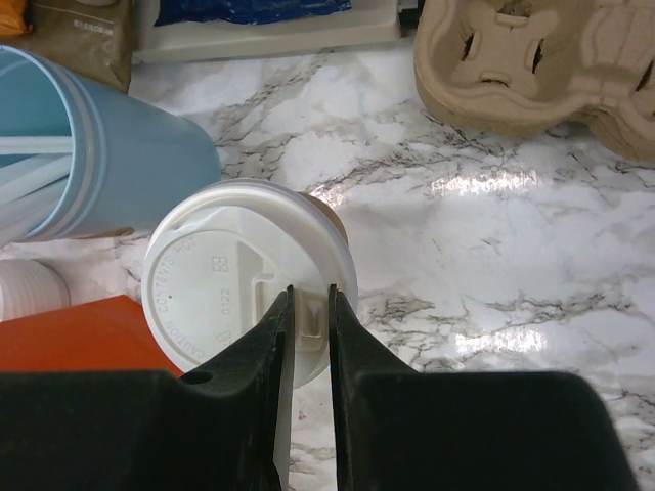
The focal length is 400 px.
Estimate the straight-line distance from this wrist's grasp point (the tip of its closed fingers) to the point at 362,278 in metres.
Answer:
0.19

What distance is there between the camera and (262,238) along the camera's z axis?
0.462 ft

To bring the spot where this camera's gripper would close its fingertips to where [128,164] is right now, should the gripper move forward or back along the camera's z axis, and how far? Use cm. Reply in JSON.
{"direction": "forward", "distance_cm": 9.9}

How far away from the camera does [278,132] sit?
1.128 ft

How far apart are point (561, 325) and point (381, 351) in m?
0.28

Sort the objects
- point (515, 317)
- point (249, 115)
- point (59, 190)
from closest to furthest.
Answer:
point (59, 190)
point (515, 317)
point (249, 115)

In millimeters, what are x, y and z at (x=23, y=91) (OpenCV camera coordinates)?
(-196, -100, 254)

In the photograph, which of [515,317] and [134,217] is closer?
[134,217]

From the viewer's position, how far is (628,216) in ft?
0.95

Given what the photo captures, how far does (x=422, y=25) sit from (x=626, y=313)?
0.25 meters

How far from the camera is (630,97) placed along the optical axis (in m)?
0.22

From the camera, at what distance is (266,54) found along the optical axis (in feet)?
1.12

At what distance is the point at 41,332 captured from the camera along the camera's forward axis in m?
0.27

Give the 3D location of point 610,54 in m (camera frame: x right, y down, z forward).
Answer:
(0.152, -0.105, 0.215)

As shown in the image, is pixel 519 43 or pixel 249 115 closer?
pixel 519 43

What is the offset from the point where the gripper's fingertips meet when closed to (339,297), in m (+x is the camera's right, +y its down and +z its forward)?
(0.009, -0.003, -0.015)

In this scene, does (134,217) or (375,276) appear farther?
(375,276)

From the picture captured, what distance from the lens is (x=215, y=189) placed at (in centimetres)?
15.0

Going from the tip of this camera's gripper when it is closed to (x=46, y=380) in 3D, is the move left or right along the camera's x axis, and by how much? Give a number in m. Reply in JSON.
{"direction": "left", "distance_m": 0.019}

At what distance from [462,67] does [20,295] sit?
0.41 meters

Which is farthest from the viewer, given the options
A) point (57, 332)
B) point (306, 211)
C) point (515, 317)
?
point (515, 317)

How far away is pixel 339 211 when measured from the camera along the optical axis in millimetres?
338

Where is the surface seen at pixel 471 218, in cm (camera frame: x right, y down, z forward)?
(11.0, -2.3, 31.4)

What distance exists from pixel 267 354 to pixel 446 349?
268mm

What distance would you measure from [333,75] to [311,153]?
0.07m

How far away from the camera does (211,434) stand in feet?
0.17
